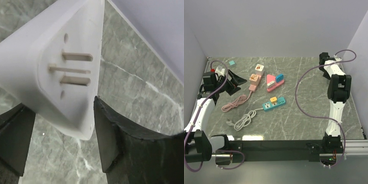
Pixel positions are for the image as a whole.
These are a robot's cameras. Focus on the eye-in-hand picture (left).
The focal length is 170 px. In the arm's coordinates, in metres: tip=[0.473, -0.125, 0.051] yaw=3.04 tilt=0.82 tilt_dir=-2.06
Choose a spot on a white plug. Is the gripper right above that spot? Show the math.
White plug: pixel (54, 60)
Spot straight below the gripper: (63, 101)
Error right in the picture ≈ -0.021 m
Error up in the picture ≈ 0.037 m
Picture right, in the arm's axes = (cos(yaw), sin(yaw)) = (cos(3.04), sin(3.04)) = (-0.995, 0.101)
Picture up, in the arm's axes = (-sin(yaw), cos(yaw)) = (-0.101, -0.995)
Move = error right × picture right + error up × picture up = -0.021 × (-0.995, 0.101) + 0.037 × (-0.101, -0.995) = (0.017, -0.039) m
New position = tip + move = (0.473, -0.125) + (0.017, -0.039) = (0.490, -0.164) m
Distance to move = √(0.017² + (-0.039)²) = 0.043 m
Lined up (within 0.02 m)? 0.043 ≥ 0.02, so no
